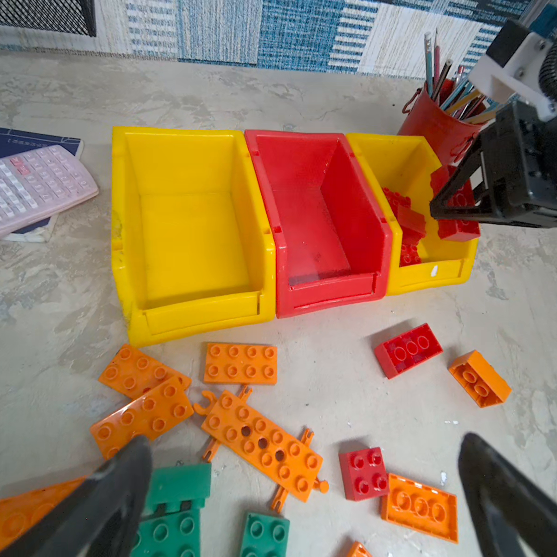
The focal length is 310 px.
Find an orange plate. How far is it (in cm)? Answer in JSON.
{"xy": [419, 507], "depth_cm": 25.9}
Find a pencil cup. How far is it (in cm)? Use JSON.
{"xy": [450, 136], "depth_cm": 40.4}
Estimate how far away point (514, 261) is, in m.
0.46
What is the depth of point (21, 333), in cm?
25.4
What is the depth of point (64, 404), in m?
0.24
